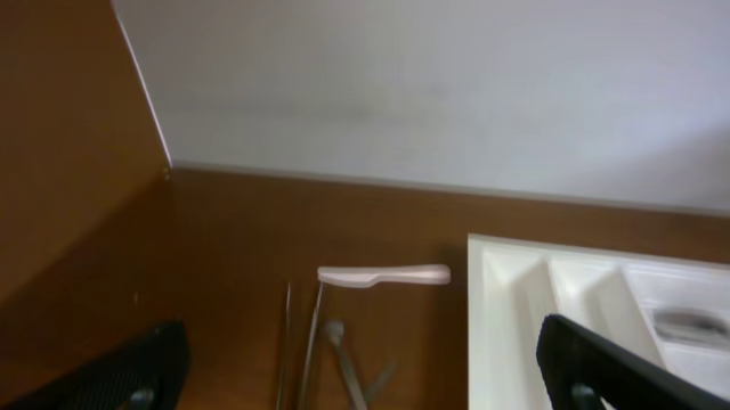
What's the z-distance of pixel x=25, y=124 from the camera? around 0.498m
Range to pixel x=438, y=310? around 0.445m
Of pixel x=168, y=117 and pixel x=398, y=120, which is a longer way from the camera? pixel x=168, y=117
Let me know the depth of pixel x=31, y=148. around 0.507m
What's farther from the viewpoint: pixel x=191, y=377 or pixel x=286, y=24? pixel x=286, y=24
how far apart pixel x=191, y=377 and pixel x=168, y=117 around 0.520m
